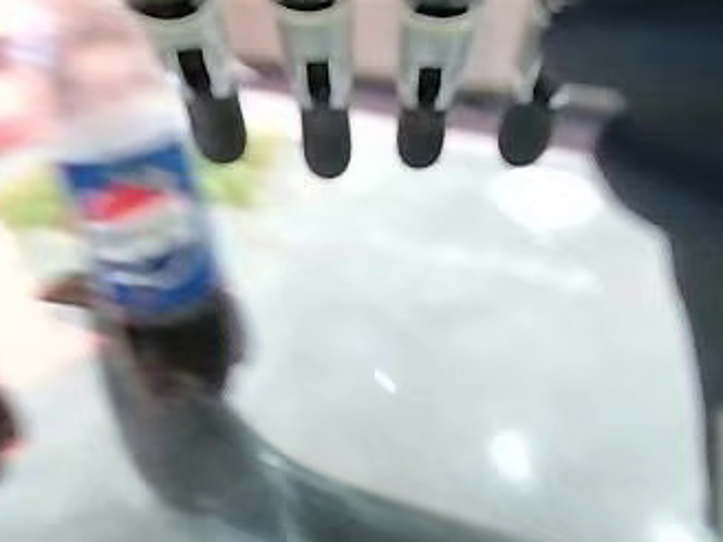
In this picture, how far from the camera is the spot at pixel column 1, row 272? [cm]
about 45.3 centimeters
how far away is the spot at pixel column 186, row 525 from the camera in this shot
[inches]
about 10.8 inches
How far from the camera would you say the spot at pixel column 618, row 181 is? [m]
about 0.064 meters
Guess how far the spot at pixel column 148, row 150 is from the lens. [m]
about 0.277 meters
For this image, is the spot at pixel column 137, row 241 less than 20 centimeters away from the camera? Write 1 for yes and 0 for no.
0
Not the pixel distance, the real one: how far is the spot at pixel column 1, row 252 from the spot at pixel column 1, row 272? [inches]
about 1.0 inches
